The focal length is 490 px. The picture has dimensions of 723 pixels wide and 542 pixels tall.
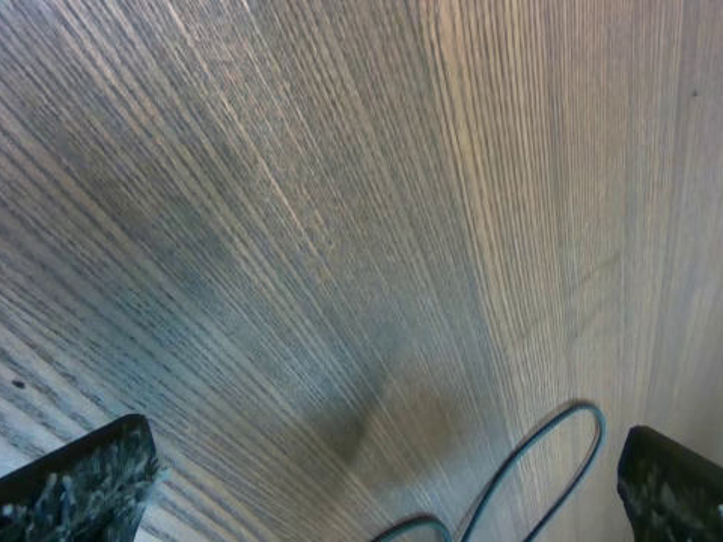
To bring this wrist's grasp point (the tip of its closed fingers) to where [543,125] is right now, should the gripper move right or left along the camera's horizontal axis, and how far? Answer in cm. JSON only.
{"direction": "right", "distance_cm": 6.2}

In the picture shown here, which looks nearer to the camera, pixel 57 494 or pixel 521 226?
pixel 57 494

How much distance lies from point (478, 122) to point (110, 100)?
0.351ft

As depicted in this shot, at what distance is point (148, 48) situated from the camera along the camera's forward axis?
0.329ft

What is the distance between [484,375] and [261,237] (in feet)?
0.465

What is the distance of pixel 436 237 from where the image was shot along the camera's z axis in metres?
0.171

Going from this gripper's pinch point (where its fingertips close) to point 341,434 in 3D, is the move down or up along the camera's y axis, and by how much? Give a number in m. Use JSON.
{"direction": "down", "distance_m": 0.028}

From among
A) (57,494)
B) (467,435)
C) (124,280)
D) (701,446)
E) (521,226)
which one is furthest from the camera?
(701,446)

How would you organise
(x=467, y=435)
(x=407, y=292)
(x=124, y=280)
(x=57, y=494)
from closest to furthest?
(x=57, y=494) → (x=124, y=280) → (x=407, y=292) → (x=467, y=435)

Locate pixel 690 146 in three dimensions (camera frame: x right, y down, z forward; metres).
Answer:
(0.181, -0.068, 0.255)

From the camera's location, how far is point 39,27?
3.55 inches

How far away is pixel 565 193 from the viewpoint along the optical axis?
8.07 inches

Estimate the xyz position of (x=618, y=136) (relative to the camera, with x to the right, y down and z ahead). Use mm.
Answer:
(115, -60, 210)

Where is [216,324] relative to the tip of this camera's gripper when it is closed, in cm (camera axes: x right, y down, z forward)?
(-4.5, -2.0, 4.1)

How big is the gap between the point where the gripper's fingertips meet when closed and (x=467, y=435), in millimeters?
166

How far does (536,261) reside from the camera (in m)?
0.214

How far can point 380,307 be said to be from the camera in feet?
0.556

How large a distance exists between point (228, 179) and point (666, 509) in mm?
112

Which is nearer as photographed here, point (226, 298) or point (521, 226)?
point (226, 298)

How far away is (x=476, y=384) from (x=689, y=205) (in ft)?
0.606

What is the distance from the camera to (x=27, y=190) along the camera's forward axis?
99 millimetres

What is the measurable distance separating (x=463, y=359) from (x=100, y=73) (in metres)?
0.169

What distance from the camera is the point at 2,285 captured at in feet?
0.341

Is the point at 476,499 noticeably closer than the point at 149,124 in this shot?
No

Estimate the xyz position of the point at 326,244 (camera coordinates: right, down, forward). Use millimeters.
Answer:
(-10, -8, 145)

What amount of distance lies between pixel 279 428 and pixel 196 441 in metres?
0.028

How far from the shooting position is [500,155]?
17.2 centimetres
